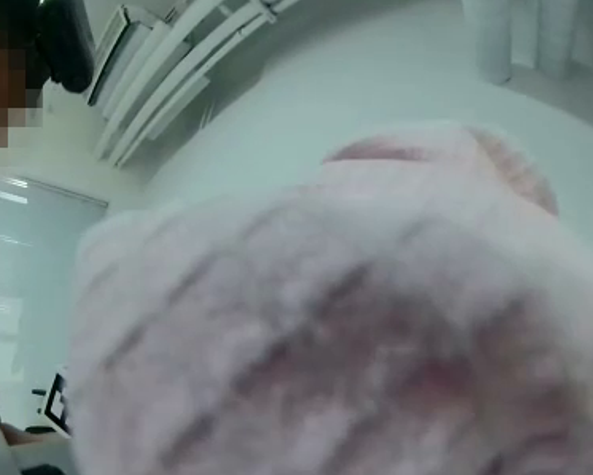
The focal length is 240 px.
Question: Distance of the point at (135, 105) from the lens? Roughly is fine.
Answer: 162 cm

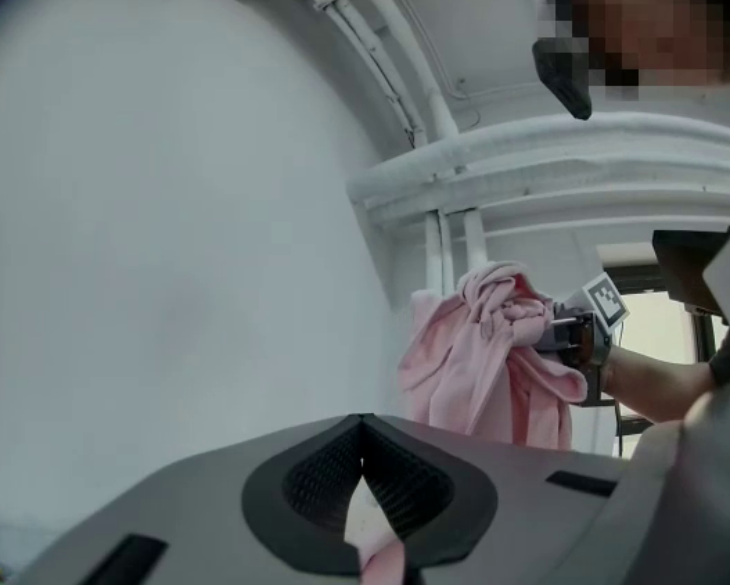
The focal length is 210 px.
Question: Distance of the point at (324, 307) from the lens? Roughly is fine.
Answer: 78 cm

